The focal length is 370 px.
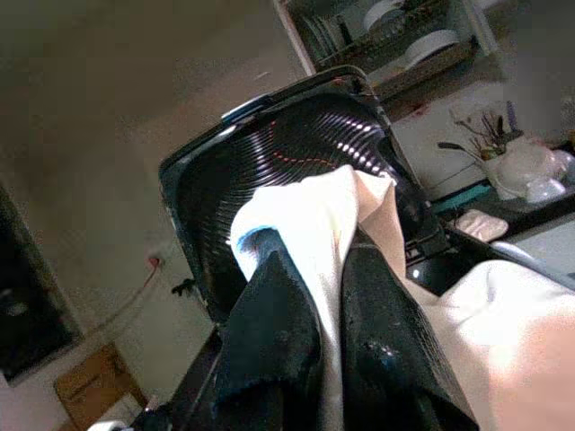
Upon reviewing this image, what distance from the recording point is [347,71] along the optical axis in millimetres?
714

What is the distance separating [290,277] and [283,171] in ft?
2.159

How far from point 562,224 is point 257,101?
0.824 metres

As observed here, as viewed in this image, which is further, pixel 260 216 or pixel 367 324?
pixel 260 216

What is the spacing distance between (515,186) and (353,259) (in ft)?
4.462

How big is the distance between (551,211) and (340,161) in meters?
0.681

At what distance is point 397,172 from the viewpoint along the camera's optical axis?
65.8 centimetres

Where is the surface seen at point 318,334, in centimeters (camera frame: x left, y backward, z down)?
(-0.5, -6.0, 2.1)

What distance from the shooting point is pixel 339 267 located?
0.230ft

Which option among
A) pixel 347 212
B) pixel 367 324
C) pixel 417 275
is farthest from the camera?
pixel 417 275

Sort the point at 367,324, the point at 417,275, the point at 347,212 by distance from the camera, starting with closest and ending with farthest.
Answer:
1. the point at 367,324
2. the point at 347,212
3. the point at 417,275

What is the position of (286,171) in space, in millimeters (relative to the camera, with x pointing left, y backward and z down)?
(3, -717, -77)

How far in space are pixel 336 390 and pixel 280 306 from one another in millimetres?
17

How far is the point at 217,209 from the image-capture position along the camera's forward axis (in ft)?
2.579

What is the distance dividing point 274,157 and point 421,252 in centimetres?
33.3

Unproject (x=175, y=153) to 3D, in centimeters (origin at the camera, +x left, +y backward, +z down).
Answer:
(23.8, -76.9, -12.1)

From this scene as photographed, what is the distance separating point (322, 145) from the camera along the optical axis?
2.267 ft

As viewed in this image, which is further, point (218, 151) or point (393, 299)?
point (218, 151)

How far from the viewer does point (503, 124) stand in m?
1.321

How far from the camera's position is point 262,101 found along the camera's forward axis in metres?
0.716

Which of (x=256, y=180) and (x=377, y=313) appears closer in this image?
(x=377, y=313)

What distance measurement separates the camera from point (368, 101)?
27.17 inches

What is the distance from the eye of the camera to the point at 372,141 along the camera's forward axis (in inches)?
26.16
